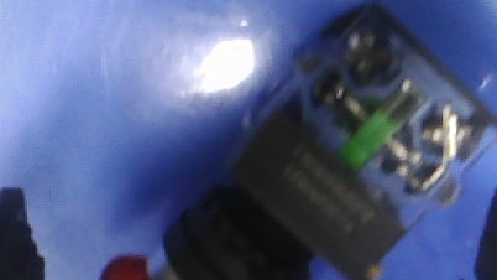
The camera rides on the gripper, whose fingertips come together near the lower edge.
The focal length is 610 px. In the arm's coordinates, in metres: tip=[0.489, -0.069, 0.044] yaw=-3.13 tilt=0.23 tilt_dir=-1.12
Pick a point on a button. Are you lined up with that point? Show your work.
Button: pixel (280, 242)
Where the gripper would land: (264, 277)
Offset right in the image ≈ 0.003 m
Offset up in the image ≈ 0.010 m
Image right, in the arm's axes = (cos(yaw), sin(yaw)) = (cos(-3.13), sin(-3.13)) = (-1.000, -0.012)
Image up, in the arm's axes = (-sin(yaw), cos(yaw)) = (0.012, -1.000)
Move = offset right × image right + offset up × image up = 0.003 × (-1.000, -0.012) + 0.010 × (0.012, -1.000) = (-0.003, -0.010) m
Target = tip + move = (0.489, -0.069) + (-0.003, -0.010) = (0.486, -0.079) m
Distance to move = √((-0.003)² + (-0.010)²) = 0.010 m
Lined up (within 0.02 m)? 0.010 < 0.02, so yes
